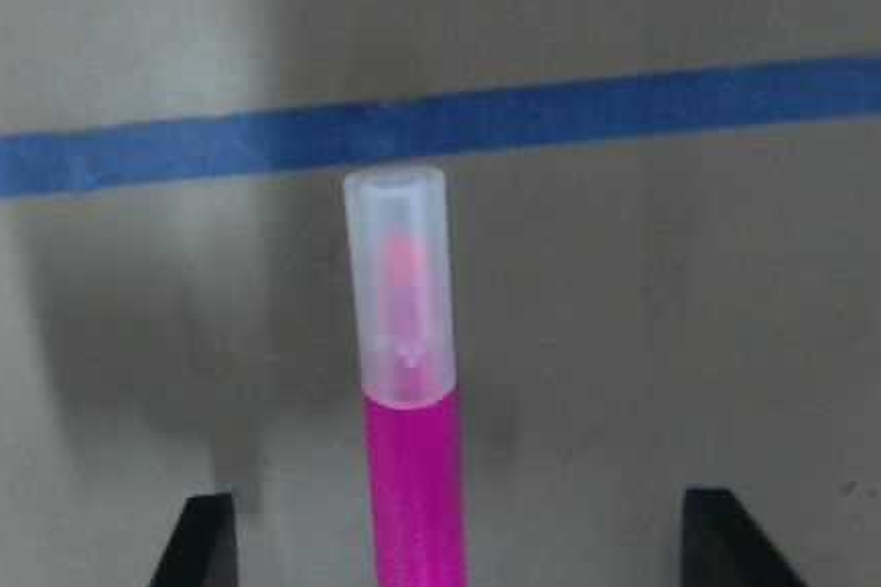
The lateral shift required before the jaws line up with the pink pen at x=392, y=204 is 1.1 cm to the left.
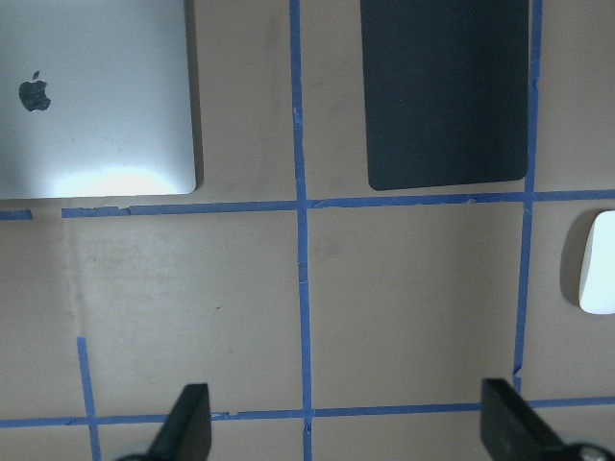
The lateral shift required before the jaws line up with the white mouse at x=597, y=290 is 29.7 cm to the right.
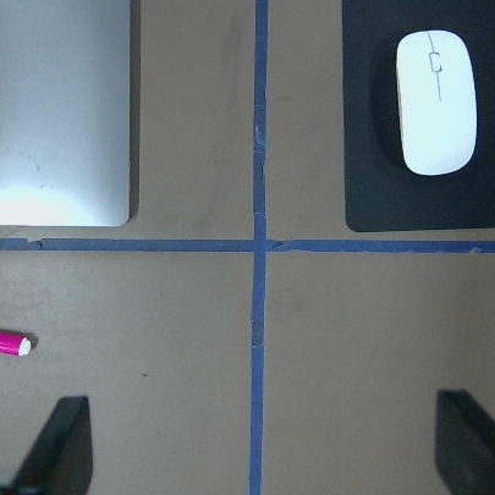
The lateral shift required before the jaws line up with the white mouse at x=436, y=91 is 15.5 cm to the right.
